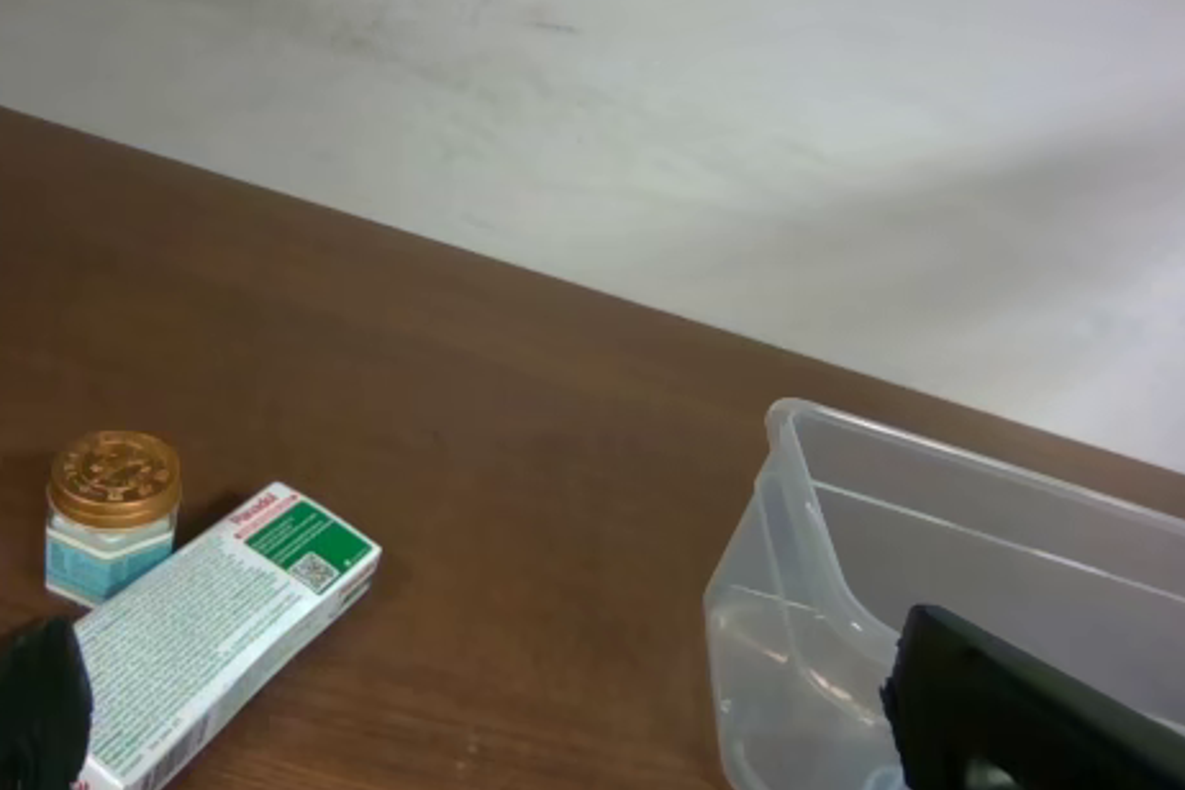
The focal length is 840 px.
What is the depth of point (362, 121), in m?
0.605
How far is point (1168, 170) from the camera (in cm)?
56.0
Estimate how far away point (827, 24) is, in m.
0.542
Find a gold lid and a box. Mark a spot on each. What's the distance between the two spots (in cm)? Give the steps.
Gold lid: at (116, 473), depth ≈ 26.7 cm
Box: at (191, 639), depth ≈ 24.8 cm
Difference across the image ≈ 5.6 cm
Depth difference = 26.7 - 24.8 = 1.9 cm
Total distance = √(difference across the image² + depth difference²) = √(5.6² + 1.9²) = 5.9 cm
